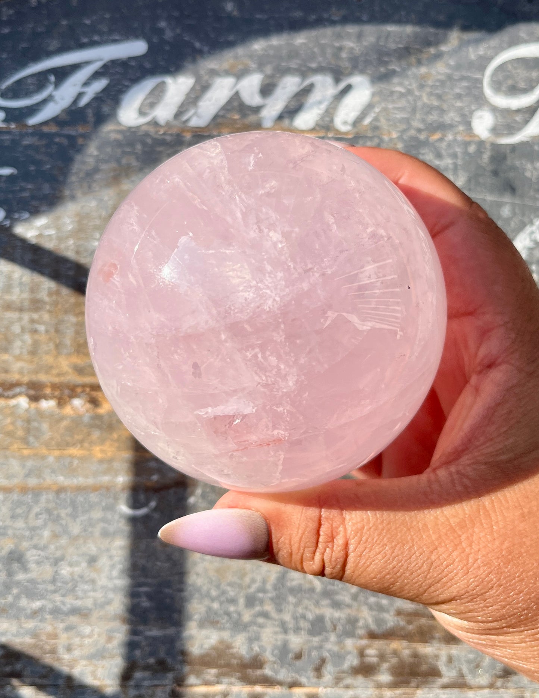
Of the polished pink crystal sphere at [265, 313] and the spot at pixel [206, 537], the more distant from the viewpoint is the spot at pixel [206, 537].
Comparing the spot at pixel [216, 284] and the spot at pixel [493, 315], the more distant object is the spot at pixel [493, 315].
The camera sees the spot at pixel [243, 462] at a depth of 21.7 cm.
